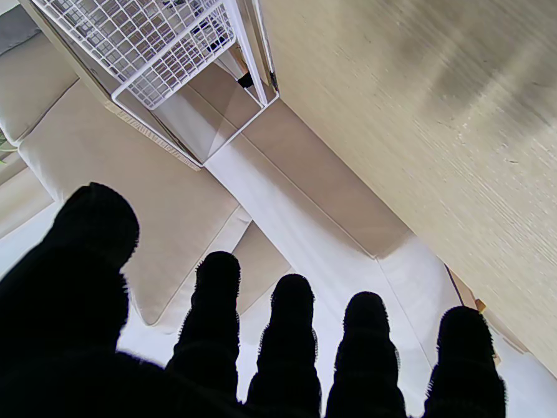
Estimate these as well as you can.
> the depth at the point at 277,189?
51.9 cm
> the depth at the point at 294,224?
51.3 cm
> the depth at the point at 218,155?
52.6 cm
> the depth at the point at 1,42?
60.5 cm
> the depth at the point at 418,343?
49.7 cm
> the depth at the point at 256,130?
53.5 cm
